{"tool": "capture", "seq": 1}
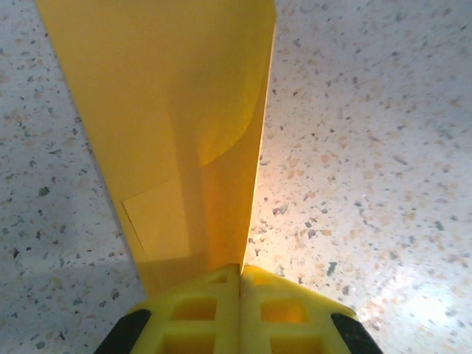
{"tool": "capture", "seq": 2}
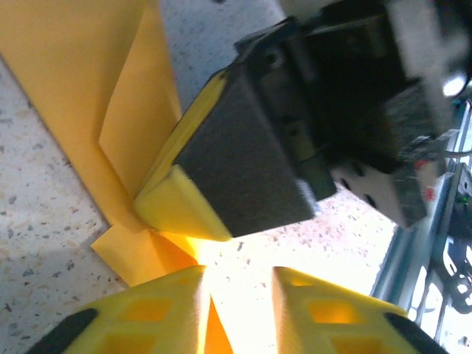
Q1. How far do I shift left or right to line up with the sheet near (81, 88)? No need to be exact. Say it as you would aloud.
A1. left by seven centimetres

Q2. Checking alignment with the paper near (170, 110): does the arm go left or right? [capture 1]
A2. left

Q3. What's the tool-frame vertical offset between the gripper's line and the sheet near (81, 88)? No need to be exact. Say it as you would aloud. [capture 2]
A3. up by five centimetres

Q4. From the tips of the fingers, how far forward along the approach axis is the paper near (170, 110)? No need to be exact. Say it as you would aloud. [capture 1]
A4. five centimetres

